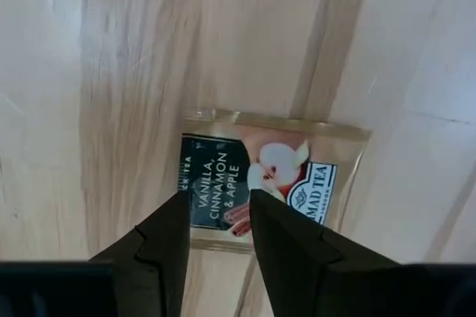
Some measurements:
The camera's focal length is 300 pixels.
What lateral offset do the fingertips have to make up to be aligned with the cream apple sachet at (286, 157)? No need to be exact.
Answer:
From here, 3 cm to the right.
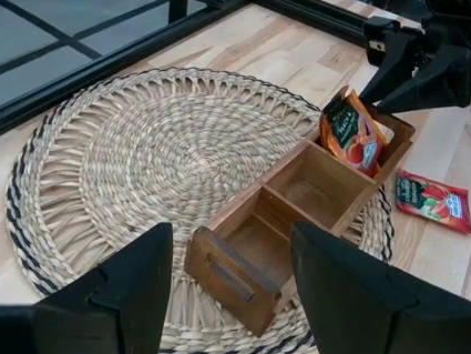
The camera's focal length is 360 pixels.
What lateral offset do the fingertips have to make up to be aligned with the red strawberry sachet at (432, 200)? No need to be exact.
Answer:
From here, 23 cm to the right.
